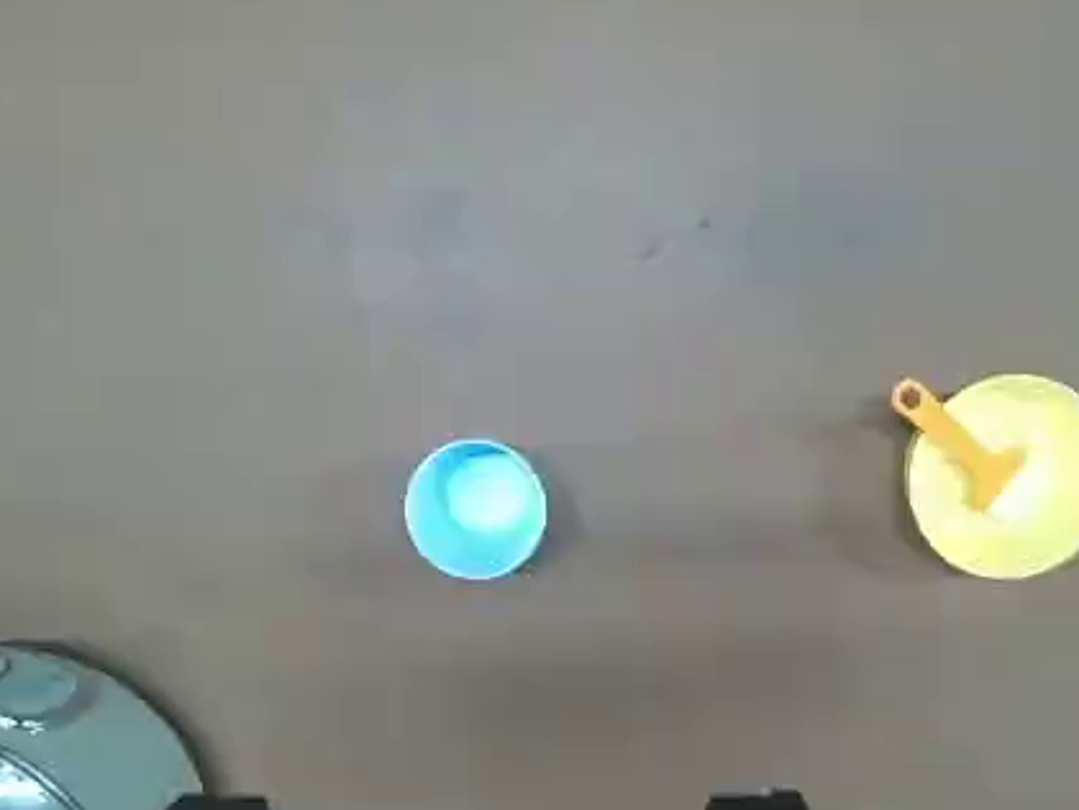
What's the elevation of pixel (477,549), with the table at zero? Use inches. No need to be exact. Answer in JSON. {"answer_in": 1}
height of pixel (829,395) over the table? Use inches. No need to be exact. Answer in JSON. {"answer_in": 0}
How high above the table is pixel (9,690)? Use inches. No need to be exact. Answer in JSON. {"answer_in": 4}
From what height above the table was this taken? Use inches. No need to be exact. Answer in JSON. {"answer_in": 24}
